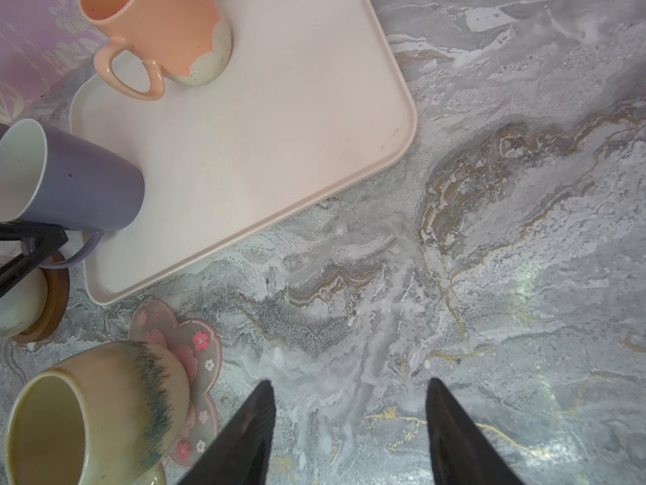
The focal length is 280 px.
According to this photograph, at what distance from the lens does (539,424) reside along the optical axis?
0.170 meters

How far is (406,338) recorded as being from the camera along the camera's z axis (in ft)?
0.682

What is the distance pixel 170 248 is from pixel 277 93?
0.184 meters

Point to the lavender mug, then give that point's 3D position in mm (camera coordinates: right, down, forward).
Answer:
[87,189], at (-215, -46, 281)

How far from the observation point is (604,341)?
0.160 metres

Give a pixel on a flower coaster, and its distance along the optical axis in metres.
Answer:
(200, 341), 0.281 metres

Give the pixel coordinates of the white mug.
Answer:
[9, 307]

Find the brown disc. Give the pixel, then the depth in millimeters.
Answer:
(55,303), 361 millimeters

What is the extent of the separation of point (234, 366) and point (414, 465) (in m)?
0.164

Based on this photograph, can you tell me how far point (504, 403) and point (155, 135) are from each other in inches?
15.96

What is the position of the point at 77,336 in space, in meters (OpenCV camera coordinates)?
(-0.280, 0.100, 0.355)

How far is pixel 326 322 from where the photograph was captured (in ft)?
0.769

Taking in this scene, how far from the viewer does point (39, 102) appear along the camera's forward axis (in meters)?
0.450

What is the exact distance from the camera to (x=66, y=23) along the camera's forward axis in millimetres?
398

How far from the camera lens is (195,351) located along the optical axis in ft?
0.927

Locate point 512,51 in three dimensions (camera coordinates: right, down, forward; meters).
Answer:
(0.143, -0.135, 0.197)

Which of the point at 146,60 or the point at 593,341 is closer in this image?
the point at 593,341

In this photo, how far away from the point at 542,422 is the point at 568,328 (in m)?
0.058

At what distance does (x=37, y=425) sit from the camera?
0.759 feet

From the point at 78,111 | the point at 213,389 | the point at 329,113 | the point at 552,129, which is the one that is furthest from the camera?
the point at 78,111

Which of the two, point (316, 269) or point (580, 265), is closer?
point (580, 265)
